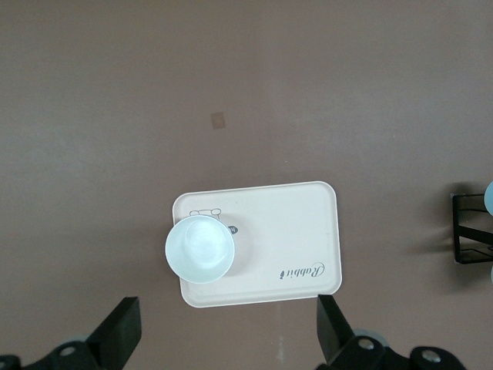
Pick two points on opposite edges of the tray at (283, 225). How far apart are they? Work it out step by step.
Real size ≈ 22.0 cm
Edges: (252, 187), (263, 301)
Apparent size = √((263 − 252)² + (301 − 187)²) = 115 px
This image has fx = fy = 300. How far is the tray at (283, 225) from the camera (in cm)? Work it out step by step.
Depth = focal length × real size ÷ apparent size = 300 × 22.0 ÷ 115 = 57.4 cm
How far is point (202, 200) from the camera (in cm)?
56.4
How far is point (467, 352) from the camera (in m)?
0.58
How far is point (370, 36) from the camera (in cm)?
54.7
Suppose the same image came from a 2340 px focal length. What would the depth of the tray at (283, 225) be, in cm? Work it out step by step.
Depth = focal length × real size ÷ apparent size = 2340 × 22.0 ÷ 115 = 447.7 cm
